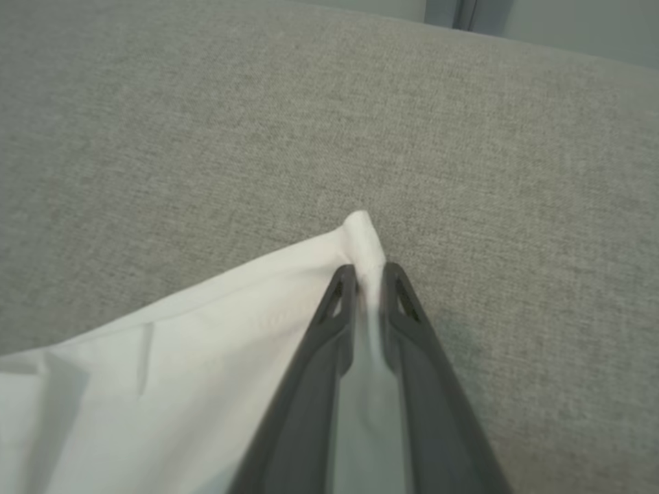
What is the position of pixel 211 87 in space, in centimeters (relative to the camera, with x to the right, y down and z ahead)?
(-4.6, -6.3, 13.6)

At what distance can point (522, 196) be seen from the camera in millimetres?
107

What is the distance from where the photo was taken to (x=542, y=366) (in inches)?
3.49

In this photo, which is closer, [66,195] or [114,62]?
[66,195]

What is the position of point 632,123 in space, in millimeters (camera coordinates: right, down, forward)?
(113, -46, 114)

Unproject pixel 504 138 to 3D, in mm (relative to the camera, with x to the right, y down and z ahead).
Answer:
(62, -39, 116)

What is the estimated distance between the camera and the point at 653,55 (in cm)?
38.5

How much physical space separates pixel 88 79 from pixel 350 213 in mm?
128

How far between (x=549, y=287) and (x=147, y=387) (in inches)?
4.66

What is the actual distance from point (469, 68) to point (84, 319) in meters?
0.163

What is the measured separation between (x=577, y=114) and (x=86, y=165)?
0.598ft

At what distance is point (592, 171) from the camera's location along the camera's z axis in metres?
0.108

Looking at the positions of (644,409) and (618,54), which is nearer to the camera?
(644,409)

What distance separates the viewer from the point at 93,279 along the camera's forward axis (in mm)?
111

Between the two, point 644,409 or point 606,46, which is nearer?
point 644,409

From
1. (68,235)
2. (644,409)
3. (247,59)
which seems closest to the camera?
(644,409)

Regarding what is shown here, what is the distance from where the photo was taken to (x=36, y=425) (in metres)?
0.094

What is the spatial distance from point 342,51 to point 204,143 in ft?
0.223

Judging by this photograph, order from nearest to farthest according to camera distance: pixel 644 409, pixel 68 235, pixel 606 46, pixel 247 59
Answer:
pixel 644 409 < pixel 68 235 < pixel 247 59 < pixel 606 46

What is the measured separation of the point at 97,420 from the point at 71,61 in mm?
148

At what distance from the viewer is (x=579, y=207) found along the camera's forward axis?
103mm

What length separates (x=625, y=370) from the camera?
0.282 feet

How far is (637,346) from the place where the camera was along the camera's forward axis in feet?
0.287
